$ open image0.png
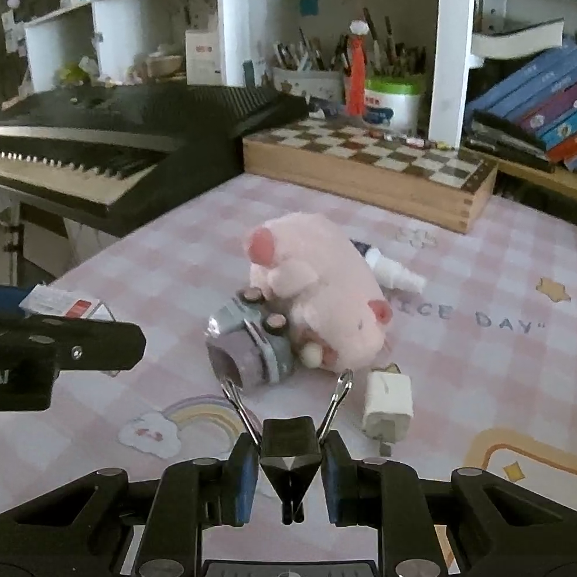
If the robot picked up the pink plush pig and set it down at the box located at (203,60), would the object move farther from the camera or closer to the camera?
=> Farther
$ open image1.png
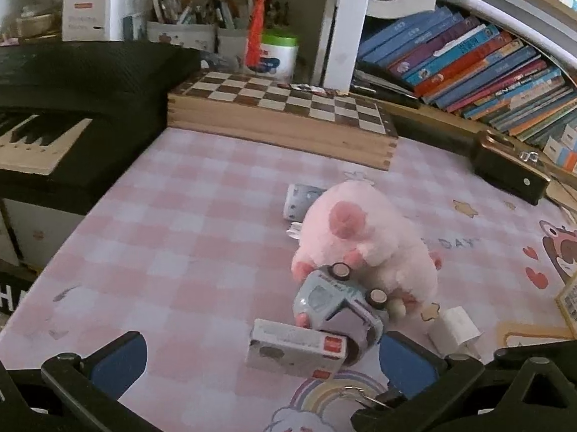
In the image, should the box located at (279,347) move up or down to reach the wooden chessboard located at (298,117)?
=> Up
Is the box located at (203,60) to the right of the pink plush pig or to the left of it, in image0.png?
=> Left
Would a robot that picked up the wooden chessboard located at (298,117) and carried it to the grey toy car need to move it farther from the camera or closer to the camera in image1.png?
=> Closer
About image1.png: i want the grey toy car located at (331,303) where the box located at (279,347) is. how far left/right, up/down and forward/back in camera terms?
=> Left 0.032m, down 0.023m and back 0.018m
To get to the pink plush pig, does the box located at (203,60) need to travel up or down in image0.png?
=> Down
